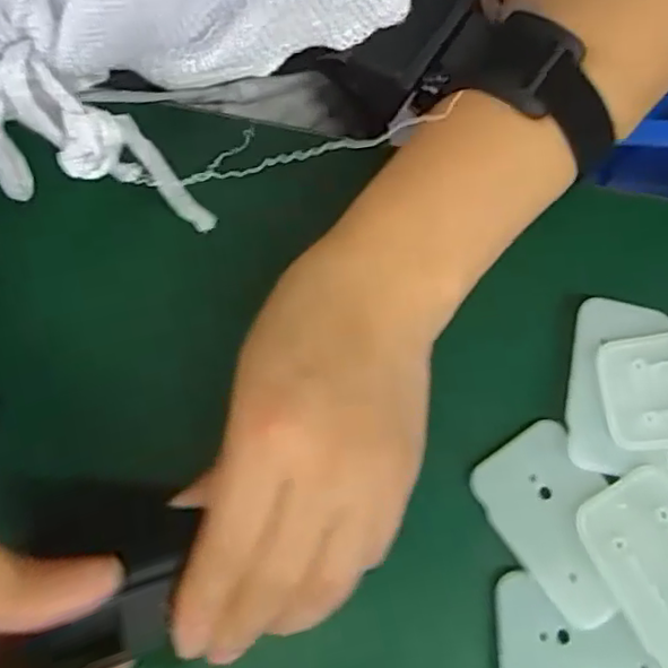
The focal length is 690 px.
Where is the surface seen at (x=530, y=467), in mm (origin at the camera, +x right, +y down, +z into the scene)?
(76, 51, 262)

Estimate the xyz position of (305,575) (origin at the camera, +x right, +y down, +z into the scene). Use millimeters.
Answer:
(-8, 73, 215)

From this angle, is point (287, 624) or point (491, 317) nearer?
point (287, 624)

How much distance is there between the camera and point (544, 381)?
270 millimetres

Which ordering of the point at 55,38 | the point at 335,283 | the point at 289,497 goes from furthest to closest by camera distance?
the point at 335,283
the point at 289,497
the point at 55,38

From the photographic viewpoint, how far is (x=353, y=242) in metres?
0.236

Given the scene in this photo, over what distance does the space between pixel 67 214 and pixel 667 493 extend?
0.896ft

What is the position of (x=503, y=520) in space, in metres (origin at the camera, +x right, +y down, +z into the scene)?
(0.064, 0.070, 0.259)

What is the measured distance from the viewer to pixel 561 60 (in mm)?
232

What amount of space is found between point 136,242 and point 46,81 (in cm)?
15.1

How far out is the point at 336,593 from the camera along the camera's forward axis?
21.9 centimetres

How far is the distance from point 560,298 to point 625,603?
0.378 ft

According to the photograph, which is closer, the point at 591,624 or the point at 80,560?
the point at 80,560

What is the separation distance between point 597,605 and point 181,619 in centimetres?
14.3

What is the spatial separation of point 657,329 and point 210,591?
19.3 centimetres

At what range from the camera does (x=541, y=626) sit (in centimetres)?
24.8

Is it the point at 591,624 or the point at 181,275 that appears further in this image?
the point at 181,275

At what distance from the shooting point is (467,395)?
275 mm

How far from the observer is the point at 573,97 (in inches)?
9.30

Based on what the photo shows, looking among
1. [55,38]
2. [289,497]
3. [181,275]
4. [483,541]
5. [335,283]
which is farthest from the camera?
[181,275]

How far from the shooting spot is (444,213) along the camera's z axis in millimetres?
227

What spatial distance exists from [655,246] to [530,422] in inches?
3.64

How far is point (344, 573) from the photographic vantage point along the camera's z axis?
0.217 m
